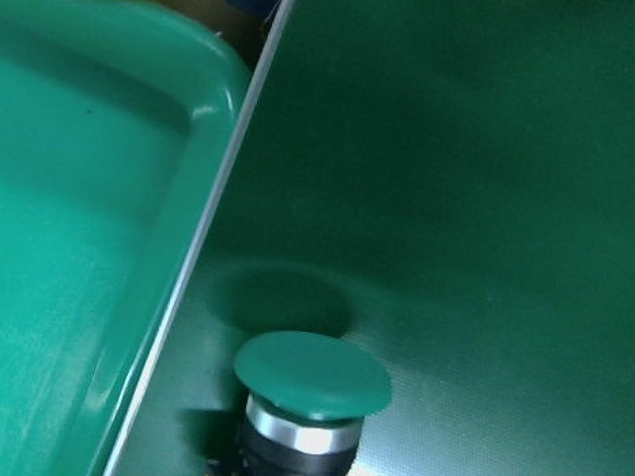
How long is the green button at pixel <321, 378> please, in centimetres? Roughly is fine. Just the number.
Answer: 4
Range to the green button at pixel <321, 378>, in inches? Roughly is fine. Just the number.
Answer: 6
